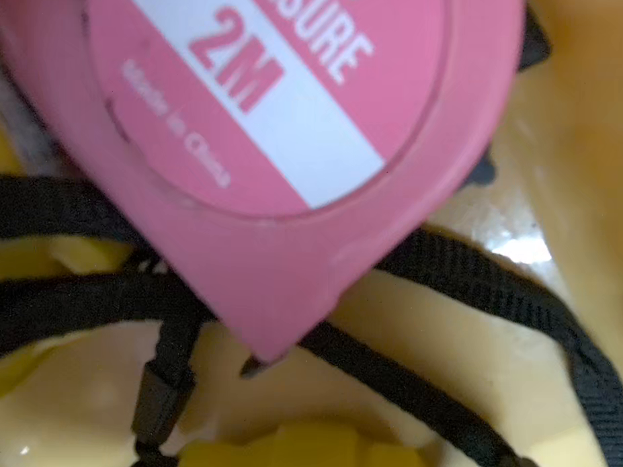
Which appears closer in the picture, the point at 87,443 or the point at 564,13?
the point at 564,13

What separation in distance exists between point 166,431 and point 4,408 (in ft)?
0.121

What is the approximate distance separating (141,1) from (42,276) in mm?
35

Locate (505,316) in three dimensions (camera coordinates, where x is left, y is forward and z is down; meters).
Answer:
(-0.036, 0.082, 0.014)

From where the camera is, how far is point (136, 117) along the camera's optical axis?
0.175ft

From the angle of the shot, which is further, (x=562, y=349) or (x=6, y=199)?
(x=562, y=349)

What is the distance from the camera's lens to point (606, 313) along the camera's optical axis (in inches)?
3.20

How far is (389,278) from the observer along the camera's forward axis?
0.277 feet

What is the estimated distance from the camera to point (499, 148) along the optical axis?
0.240ft

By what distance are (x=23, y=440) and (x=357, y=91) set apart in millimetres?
104

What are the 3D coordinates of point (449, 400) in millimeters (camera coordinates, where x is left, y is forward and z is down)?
(-28, 92, 32)

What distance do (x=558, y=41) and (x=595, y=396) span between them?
6.7cm

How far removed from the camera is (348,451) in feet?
0.288

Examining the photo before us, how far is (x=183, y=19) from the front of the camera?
50 mm

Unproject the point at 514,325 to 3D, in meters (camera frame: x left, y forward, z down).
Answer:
(-0.040, 0.087, 0.017)

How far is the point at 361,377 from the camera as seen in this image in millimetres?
89

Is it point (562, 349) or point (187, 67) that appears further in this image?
point (562, 349)

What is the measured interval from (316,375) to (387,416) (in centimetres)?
1.8

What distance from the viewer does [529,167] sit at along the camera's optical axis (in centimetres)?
7.4

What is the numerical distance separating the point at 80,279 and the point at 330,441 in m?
0.056

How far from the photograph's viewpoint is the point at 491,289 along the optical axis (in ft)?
0.265
